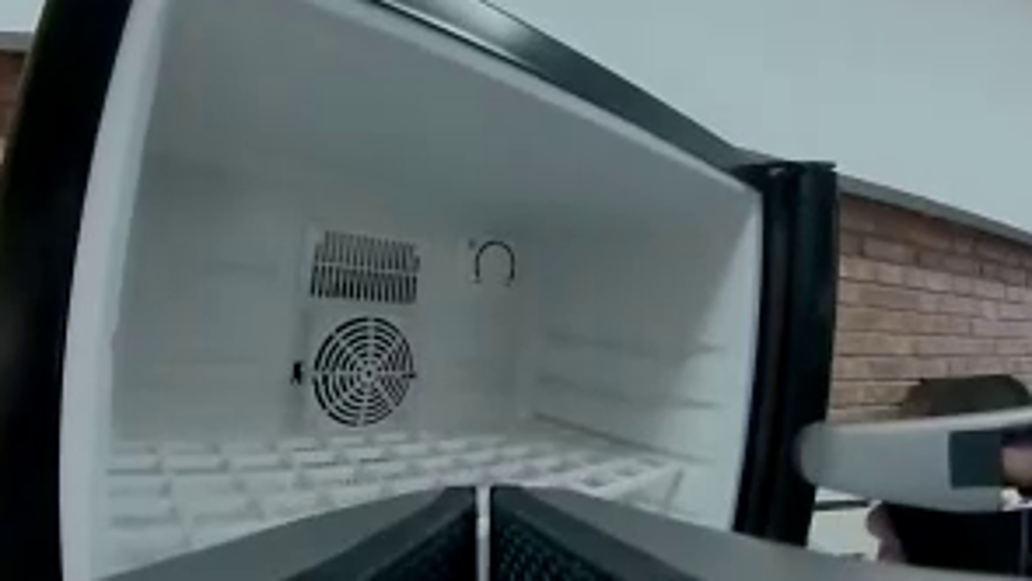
1. Give your best guess for how wide the round fan grille is. I need it in mm.
79 millimetres.
2. What distance separates the round fan grille from the camera (mm)?
371 millimetres.
